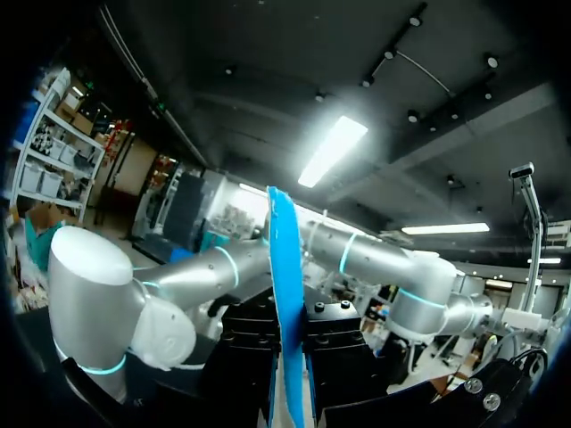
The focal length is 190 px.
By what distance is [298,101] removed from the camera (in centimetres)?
263.4

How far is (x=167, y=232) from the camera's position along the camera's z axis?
162.1cm

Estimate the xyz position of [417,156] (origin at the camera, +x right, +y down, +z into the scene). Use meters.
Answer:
(1.845, -0.966, 2.266)

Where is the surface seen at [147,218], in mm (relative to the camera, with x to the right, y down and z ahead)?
(-3229, -44, 3247)

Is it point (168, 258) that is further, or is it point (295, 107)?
point (295, 107)

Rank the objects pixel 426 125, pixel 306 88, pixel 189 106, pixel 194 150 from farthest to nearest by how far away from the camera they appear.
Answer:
pixel 194 150 → pixel 189 106 → pixel 306 88 → pixel 426 125

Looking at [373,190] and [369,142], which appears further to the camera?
[373,190]

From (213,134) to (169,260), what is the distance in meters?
4.35

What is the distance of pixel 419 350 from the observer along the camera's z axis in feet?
4.61

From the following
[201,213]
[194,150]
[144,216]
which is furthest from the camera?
[194,150]

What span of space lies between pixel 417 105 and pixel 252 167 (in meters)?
5.51

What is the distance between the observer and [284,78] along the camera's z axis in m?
2.20

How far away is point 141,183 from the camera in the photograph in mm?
3090

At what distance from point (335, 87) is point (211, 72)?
7.009ft

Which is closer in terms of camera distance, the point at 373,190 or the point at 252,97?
the point at 252,97

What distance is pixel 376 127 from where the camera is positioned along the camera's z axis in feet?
8.43

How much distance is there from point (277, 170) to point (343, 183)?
7.719 feet

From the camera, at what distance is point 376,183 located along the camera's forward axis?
4247 millimetres

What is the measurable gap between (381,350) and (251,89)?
419.0 centimetres

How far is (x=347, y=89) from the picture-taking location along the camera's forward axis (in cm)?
206.6

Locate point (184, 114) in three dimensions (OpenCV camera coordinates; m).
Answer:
(-2.199, -2.137, 2.864)

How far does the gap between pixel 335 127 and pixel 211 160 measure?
4789 mm

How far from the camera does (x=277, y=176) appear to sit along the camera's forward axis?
630.6 cm
